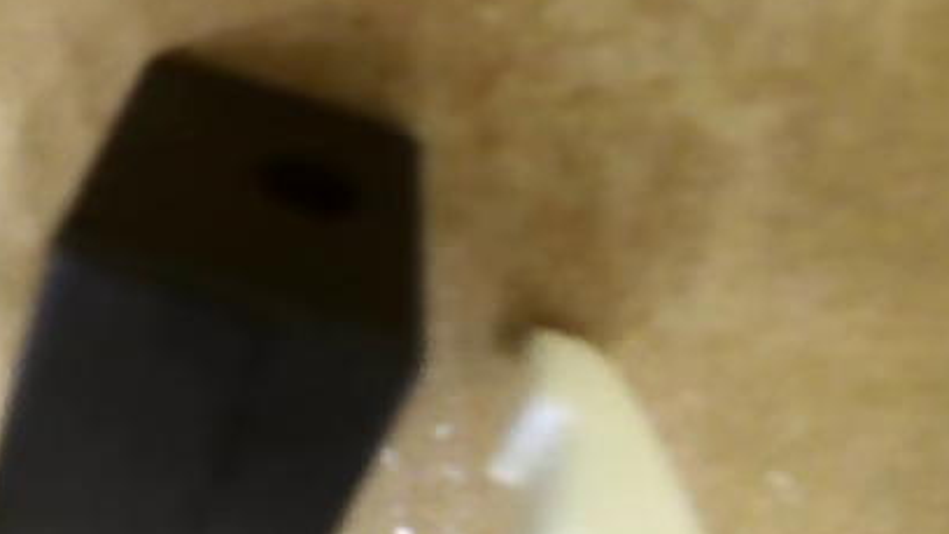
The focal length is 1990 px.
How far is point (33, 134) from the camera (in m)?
0.100
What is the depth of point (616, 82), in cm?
9.5
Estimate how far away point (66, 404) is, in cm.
8.7
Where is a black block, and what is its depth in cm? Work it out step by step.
Pixel: (220, 367)
Opposite edges: (22, 365), (366, 461)
Apparent size = sqrt((366 - 22)^2 + (461 - 365)^2) = 357 px
Physical size: about 1.5 cm
Distance = focal length * physical size / apparent size = 1990 * 1.5 / 357 = 8.4 cm
